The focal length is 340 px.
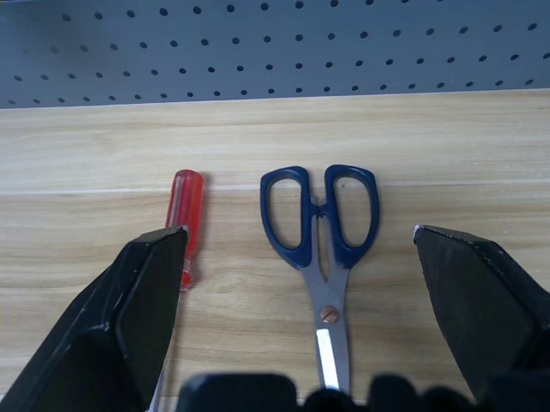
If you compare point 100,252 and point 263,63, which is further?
point 263,63

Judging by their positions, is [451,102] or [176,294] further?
[451,102]

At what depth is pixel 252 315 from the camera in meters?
0.202

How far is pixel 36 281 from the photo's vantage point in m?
0.223

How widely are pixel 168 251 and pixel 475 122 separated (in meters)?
0.264

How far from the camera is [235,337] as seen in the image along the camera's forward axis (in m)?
0.196

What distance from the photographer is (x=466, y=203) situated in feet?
0.737

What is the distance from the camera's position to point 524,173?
0.232 meters

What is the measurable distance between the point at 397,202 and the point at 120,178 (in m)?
0.207

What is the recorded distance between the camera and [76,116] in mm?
303

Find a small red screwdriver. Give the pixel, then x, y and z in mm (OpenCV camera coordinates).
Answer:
(185,219), at (-58, 8, 220)

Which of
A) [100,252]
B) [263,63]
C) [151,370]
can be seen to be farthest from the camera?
[263,63]

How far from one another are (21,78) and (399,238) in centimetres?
33.3

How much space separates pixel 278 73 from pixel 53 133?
7.97 inches

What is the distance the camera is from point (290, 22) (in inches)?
9.40

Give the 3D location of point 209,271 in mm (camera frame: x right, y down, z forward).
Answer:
(-42, 42, 218)

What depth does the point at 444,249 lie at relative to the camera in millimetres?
88

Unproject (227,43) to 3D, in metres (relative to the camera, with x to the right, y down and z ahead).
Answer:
(-0.036, -0.124, 0.254)
